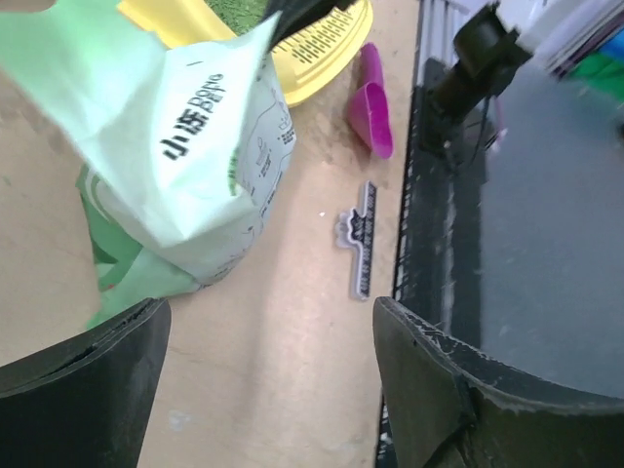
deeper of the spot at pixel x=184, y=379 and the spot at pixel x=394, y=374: the spot at pixel x=184, y=379
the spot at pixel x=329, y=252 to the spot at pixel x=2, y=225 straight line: 12.0 inches
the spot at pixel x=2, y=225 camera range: 13.5 inches
